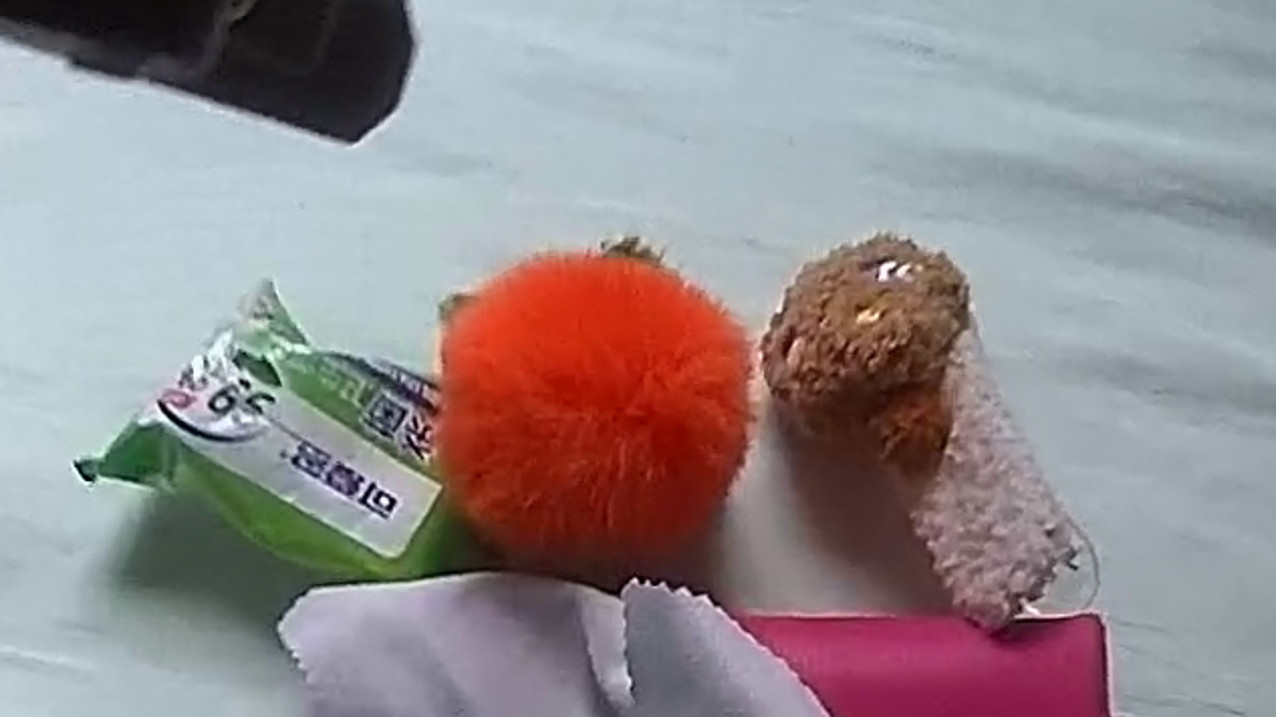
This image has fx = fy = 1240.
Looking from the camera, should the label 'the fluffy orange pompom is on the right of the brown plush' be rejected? yes
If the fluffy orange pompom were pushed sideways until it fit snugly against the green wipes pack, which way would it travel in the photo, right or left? left
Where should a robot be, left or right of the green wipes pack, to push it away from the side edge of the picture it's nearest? left
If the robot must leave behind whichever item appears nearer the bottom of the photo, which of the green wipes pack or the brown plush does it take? the brown plush
